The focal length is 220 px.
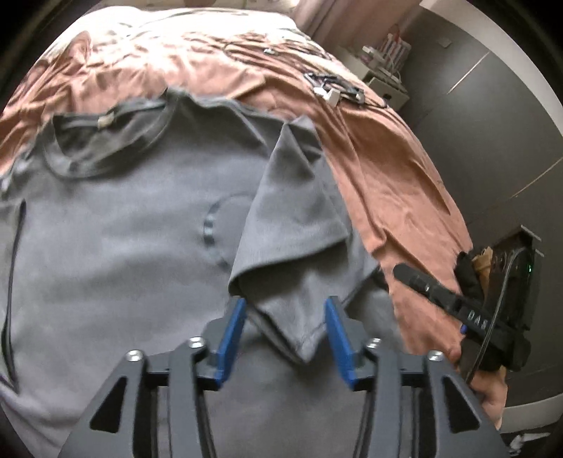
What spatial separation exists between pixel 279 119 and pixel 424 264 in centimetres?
28.6

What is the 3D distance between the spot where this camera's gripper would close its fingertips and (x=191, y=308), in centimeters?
7.3

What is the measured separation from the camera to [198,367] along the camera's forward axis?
0.211ft

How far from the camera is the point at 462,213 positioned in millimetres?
901

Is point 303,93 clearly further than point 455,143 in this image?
No

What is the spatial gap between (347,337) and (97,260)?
0.624 ft

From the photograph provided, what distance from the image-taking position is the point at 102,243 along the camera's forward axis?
13.8 centimetres

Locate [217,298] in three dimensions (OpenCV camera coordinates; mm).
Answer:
(-50, 42, 160)

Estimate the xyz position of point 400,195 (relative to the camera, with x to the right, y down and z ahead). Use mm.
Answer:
(194, -80, 311)

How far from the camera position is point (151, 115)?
18.5cm

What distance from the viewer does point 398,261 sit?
0.822ft

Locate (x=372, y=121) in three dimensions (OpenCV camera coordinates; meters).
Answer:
(0.153, -0.210, 0.302)

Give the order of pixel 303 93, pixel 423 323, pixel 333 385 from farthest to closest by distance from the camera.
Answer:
pixel 303 93 → pixel 423 323 → pixel 333 385

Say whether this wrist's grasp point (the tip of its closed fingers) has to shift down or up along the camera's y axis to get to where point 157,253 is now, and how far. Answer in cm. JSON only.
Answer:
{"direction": "up", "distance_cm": 2.8}

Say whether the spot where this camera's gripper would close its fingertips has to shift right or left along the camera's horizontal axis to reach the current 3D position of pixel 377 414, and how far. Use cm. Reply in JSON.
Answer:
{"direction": "right", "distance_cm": 2.7}

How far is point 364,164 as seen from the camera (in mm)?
298

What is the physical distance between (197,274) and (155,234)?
0.051m

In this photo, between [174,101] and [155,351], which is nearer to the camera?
[155,351]

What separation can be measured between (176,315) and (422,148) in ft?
1.835

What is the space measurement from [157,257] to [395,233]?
0.280m

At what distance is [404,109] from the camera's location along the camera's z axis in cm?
102.1

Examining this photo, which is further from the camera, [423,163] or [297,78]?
[423,163]

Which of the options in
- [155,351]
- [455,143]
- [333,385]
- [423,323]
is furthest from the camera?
[455,143]

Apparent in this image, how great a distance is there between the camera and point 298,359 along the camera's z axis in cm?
15.2

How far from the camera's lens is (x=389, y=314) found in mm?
199

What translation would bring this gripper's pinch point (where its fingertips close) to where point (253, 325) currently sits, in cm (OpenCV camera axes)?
(-2.2, 2.6, 2.5)

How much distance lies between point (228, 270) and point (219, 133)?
0.515 feet
